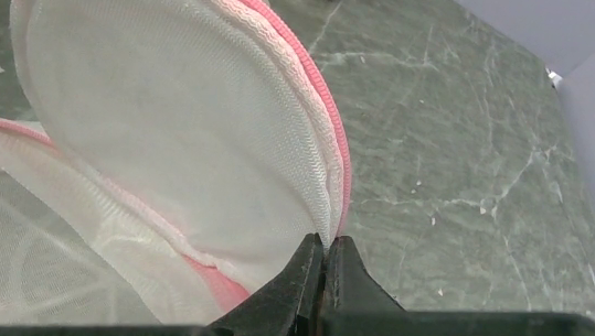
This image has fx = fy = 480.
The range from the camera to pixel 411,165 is 43.4 cm.
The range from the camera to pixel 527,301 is 40.4 cm.
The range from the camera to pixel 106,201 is 23.8 cm.
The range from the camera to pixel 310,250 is 12.6 cm.
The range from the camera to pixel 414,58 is 54.7 cm.
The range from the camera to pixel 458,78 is 57.2 cm.
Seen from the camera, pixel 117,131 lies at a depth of 19.5 cm.
